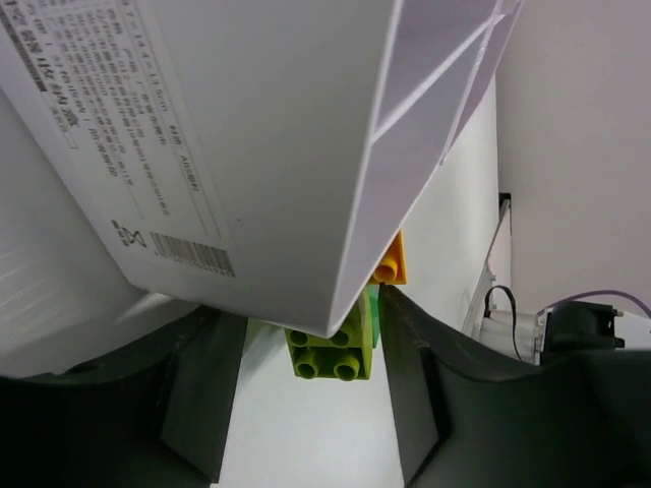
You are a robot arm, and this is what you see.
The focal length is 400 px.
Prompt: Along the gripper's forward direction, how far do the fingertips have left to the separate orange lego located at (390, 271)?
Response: approx. 9 mm

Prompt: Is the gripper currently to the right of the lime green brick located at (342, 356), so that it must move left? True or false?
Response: false

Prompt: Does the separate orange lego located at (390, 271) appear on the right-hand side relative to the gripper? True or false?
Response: true

